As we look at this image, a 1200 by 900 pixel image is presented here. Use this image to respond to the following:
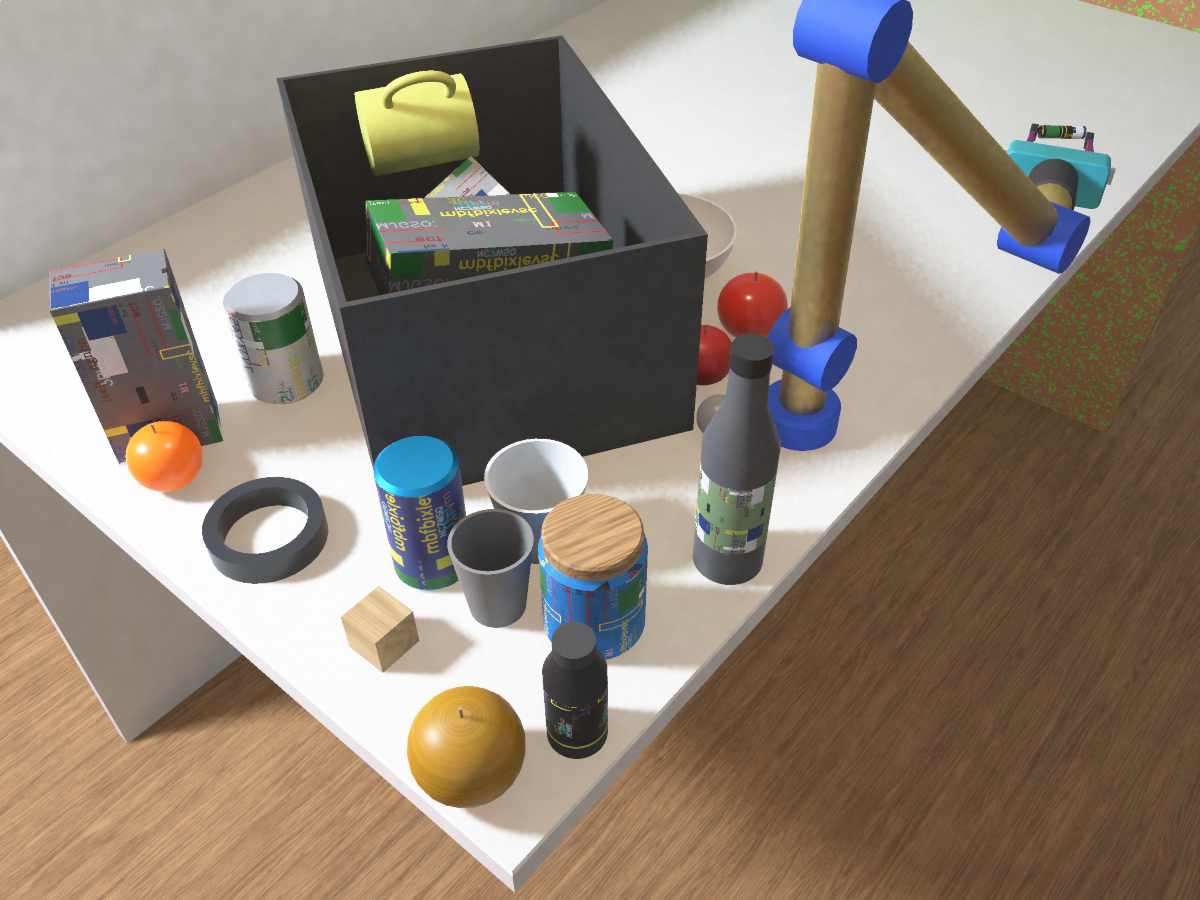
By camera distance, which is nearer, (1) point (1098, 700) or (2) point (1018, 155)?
(2) point (1018, 155)

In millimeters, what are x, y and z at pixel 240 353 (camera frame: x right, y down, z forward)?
(-342, -92, 1034)

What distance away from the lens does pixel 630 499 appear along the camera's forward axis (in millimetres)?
977

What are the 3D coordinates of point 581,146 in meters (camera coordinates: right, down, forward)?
(-0.020, -0.325, 1.163)

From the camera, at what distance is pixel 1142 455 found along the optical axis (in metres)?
2.11

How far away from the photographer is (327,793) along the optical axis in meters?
1.62

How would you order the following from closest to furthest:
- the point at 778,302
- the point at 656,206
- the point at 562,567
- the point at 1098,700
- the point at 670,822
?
the point at 562,567, the point at 656,206, the point at 778,302, the point at 670,822, the point at 1098,700

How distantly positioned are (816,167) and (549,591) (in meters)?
0.38

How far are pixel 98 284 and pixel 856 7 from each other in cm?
63.8

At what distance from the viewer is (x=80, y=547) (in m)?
1.44

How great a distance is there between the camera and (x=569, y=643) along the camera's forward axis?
2.383 feet

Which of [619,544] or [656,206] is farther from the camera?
[656,206]

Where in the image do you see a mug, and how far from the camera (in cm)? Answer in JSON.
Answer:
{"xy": [417, 122], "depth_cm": 104.0}

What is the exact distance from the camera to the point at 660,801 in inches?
63.23

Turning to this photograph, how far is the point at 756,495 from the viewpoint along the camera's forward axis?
0.83 metres

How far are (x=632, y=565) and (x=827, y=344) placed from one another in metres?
0.29

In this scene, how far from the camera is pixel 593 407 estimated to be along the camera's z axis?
97.7 centimetres

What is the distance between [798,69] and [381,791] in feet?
4.03
